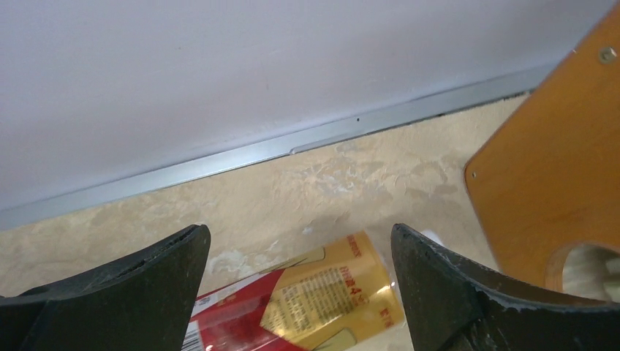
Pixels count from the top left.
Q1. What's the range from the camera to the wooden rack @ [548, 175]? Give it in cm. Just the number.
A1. 16.5

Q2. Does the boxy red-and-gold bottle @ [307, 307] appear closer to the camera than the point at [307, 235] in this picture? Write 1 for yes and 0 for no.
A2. 1

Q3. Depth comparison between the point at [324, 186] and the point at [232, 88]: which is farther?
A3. point at [324, 186]

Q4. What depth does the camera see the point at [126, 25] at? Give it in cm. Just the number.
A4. 15.8

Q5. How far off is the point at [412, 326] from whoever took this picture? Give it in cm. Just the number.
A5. 11.7

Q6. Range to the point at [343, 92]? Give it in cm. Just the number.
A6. 25.5

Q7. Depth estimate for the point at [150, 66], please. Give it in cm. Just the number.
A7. 18.5

